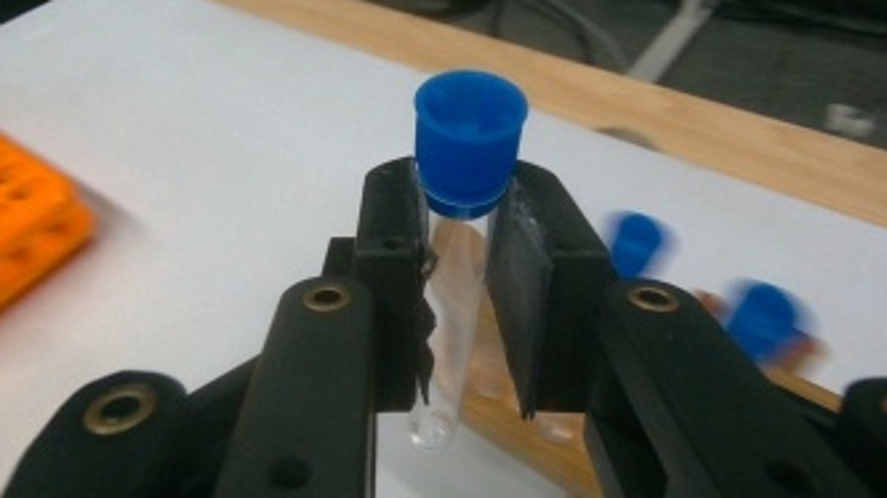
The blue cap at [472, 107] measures 1.3 cm across.
